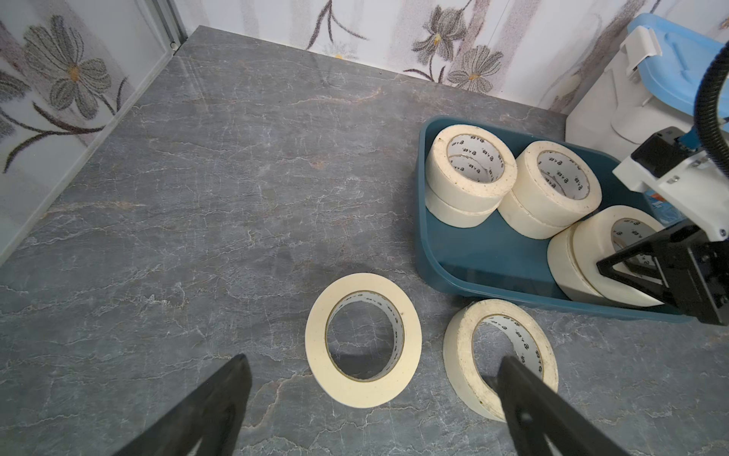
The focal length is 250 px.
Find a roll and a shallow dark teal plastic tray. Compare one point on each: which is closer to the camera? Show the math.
Roll: at (365, 287), depth ≈ 27.2 cm
Shallow dark teal plastic tray: at (479, 262), depth ≈ 35.1 cm
Compare the depths: 27.2 < 35.1
Closer to the camera: roll
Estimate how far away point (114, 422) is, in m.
0.216
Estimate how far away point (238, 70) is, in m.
0.448
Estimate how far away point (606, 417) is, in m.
0.288
